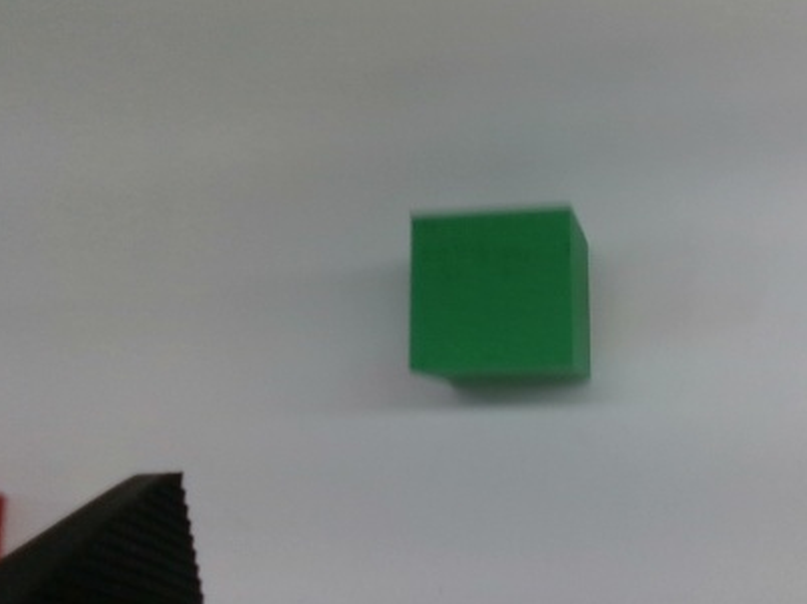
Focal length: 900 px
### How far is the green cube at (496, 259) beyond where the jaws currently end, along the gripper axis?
14.8 cm ahead.

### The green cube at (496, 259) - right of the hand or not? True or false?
False.

